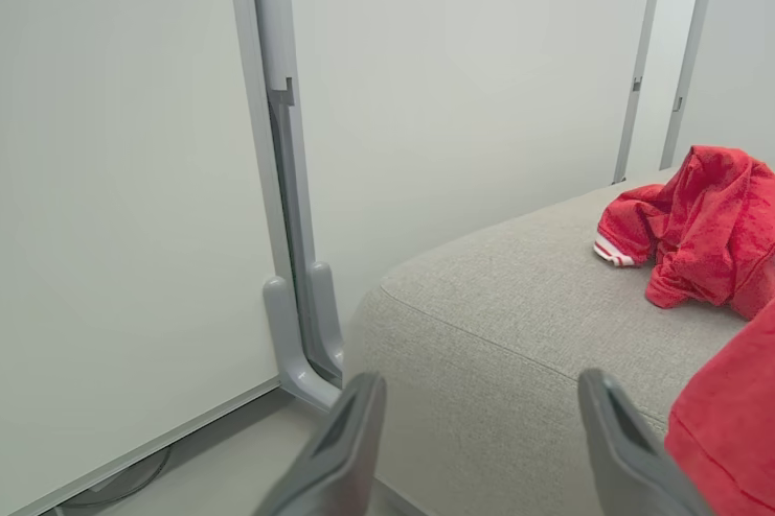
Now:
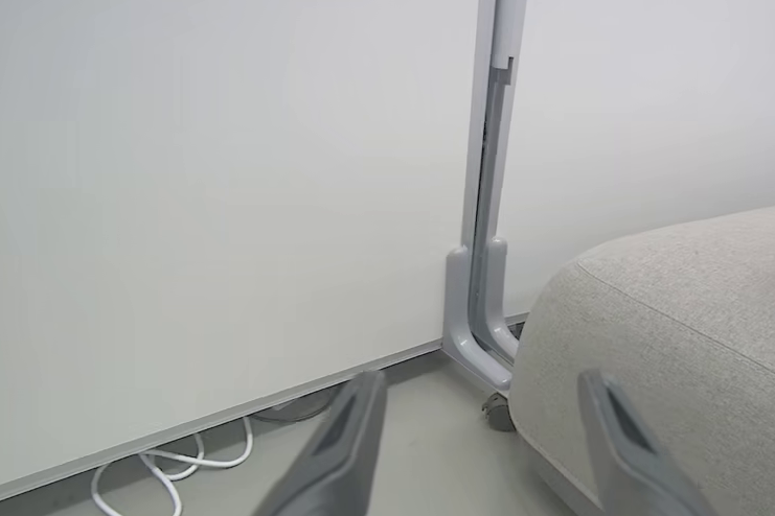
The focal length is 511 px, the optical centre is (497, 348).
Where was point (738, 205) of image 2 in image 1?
[564, 193]
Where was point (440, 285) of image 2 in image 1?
[264, 320]
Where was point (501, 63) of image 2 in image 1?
[278, 84]
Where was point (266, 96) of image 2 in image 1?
out of view
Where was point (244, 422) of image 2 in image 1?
[56, 513]
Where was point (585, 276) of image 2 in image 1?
[385, 298]
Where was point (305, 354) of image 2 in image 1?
[111, 426]
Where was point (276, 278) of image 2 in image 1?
[51, 350]
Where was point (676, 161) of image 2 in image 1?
[492, 160]
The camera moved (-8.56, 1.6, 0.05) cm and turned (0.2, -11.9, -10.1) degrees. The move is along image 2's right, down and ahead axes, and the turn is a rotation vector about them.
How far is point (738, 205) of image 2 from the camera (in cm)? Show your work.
In image 1: (564, 193)
Lens distortion: small
With the camera's turn undone = (564, 193) rotated by (-0.2, 11.9, 10.1) degrees = (704, 211)
Disparity in x = 704 - 738 = -34 px
Pixels from centre = 704 - 497 = 207 px
Depth = (focal length · move right - pixels from centre · move ahead) / disparity = (511 · (-8.56) - 207 · 0.05) / (-34) = (-4374.16 - 10.35) / (-34) = -4384.51 / (-34) = 129.0 cm
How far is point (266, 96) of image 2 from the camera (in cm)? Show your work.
In image 1: out of view, so can't triangulate
Depth ≈ 52.6 cm
